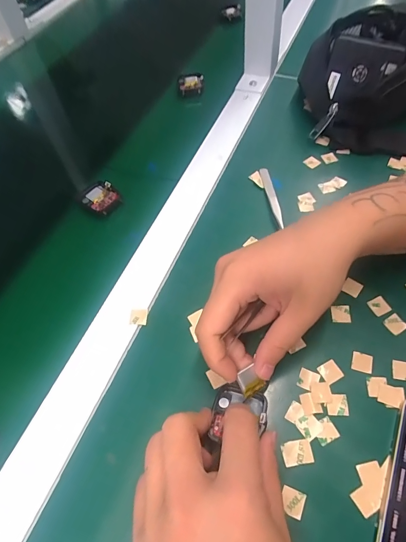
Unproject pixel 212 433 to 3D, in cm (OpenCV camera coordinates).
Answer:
(0.7, 11.3, 22.8)

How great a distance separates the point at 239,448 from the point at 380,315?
17.9 cm

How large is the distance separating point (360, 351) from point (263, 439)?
0.354 feet

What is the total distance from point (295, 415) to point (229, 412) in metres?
0.07

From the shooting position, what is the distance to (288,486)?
21.3cm

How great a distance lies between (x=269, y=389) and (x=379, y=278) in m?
0.14

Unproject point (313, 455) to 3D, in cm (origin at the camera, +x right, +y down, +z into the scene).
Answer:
(7.7, 12.7, 22.1)

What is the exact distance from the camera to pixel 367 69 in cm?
37.7

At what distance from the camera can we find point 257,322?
0.842 feet

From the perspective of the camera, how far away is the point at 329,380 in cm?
25.0

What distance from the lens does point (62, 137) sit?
793 millimetres

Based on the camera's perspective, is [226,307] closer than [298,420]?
Yes

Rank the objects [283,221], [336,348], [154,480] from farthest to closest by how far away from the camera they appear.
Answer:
[283,221] → [336,348] → [154,480]

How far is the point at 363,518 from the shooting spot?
0.655 feet

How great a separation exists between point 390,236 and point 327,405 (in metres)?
0.13

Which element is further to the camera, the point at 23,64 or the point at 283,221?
the point at 23,64

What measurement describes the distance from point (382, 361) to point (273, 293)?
0.381 ft

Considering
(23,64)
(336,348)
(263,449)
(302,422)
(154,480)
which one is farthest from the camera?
(23,64)

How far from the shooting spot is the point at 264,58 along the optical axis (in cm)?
49.1

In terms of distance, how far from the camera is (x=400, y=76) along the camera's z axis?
1.147 ft

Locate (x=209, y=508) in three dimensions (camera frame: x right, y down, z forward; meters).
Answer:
(0.003, 0.109, 0.148)

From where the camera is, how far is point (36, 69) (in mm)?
686
